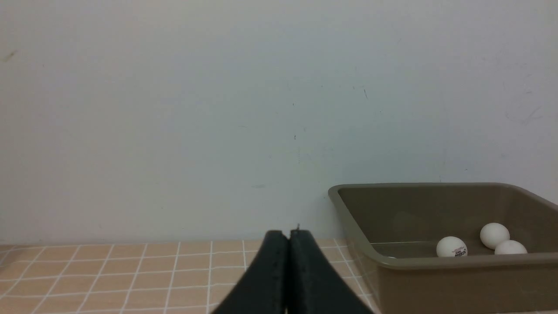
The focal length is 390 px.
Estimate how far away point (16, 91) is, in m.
0.530
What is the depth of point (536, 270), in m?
0.420
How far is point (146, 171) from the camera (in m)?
0.580
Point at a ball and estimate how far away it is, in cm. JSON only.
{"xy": [495, 233], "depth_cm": 58.3}
